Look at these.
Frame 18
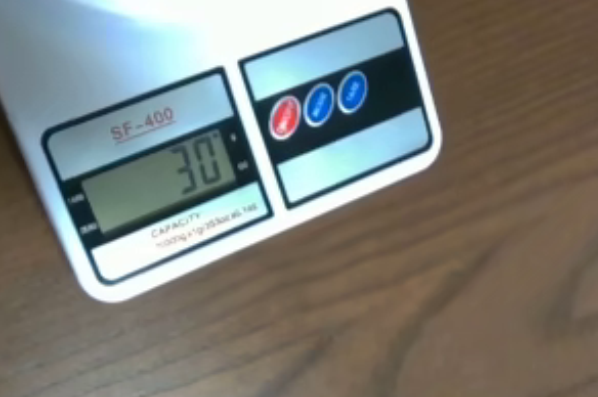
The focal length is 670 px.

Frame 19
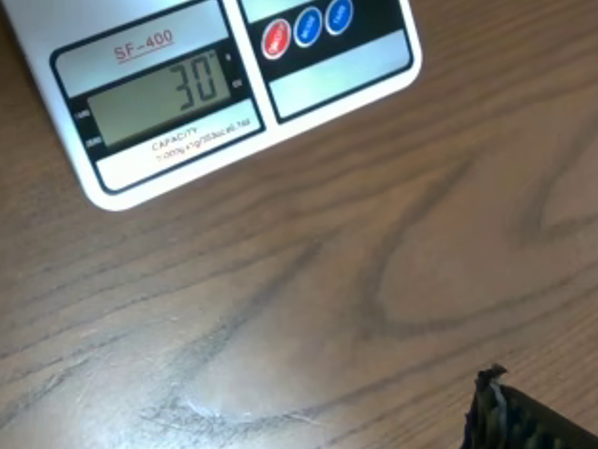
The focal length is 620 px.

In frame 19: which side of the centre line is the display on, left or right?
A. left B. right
A
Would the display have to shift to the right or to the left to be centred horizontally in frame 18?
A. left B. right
B
